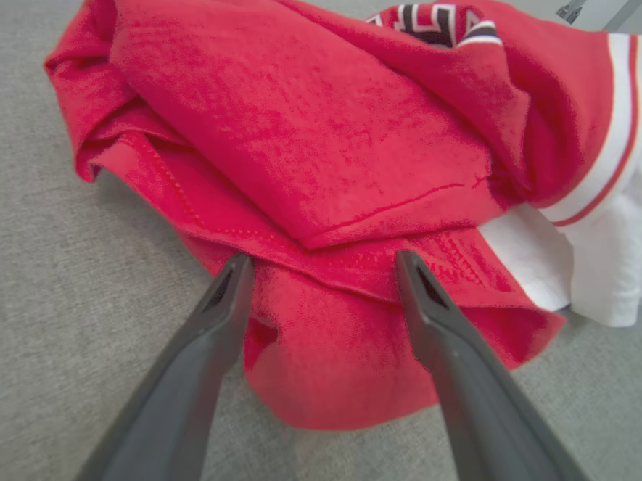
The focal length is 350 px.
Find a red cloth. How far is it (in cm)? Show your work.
Location: (324, 141)
Edges: (317, 428), (332, 13)
Apparent span = √((332 − 317)² + (428 − 13)²) = 415 px
Actual span ≈ 14.6 cm
Distance from the camera = focal length × actual span ÷ apparent span = 350 × 14.6 ÷ 415 = 12.3 cm
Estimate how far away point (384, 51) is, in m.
0.13
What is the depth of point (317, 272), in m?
0.11
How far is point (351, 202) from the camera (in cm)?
12.0
